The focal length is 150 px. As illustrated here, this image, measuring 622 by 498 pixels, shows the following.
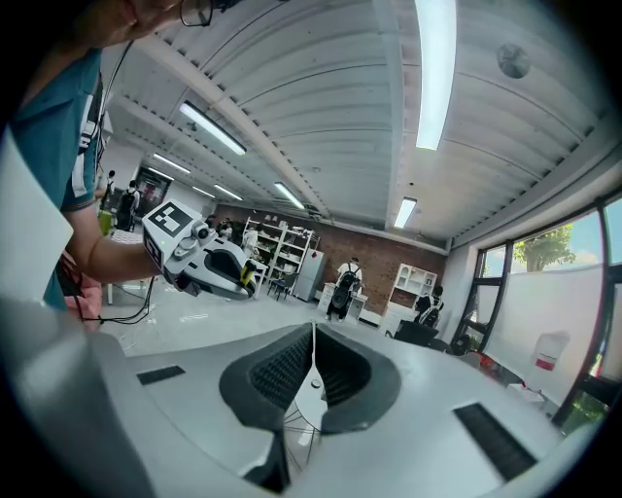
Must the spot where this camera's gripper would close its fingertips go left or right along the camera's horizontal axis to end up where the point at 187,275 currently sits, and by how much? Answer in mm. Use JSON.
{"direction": "left", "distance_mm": 178}

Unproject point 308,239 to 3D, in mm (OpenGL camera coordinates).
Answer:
(-161, 314, -5149)

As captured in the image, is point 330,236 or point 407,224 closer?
point 407,224

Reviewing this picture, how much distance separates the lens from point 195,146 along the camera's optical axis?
10.163ft

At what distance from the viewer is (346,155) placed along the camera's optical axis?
7.794ft

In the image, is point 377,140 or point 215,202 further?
point 215,202

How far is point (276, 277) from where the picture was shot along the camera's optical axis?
18.178ft

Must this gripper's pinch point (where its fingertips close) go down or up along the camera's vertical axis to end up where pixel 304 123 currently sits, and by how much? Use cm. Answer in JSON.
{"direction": "up", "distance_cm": 205.1}

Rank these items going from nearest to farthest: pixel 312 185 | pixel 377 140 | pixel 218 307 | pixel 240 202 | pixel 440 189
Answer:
pixel 377 140 < pixel 440 189 < pixel 218 307 < pixel 312 185 < pixel 240 202

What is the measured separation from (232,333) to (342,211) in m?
4.704

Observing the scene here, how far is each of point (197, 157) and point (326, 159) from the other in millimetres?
4498

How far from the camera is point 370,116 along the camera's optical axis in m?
1.446

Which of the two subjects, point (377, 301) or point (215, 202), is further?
point (215, 202)

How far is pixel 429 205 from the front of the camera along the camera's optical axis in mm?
2746

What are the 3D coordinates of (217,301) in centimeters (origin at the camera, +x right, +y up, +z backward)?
(-217.8, -119.0, -288.1)

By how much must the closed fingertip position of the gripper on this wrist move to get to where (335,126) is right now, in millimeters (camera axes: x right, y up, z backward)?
(348, 1890, -1719)

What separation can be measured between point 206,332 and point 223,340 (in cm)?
31.8

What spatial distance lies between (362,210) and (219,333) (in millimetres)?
4743

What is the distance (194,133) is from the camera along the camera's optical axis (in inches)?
100.02

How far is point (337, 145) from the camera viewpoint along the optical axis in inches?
86.92

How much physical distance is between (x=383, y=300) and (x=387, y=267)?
3.629ft

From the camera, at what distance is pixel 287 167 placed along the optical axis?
10.807 ft

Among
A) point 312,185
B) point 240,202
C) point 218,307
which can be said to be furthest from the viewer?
point 240,202

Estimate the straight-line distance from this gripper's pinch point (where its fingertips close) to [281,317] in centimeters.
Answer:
361.7

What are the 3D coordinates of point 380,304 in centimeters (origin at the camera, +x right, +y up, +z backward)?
(228.9, -191.4, -455.1)

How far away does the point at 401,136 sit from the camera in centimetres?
134.6

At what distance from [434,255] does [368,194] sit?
3.308 meters
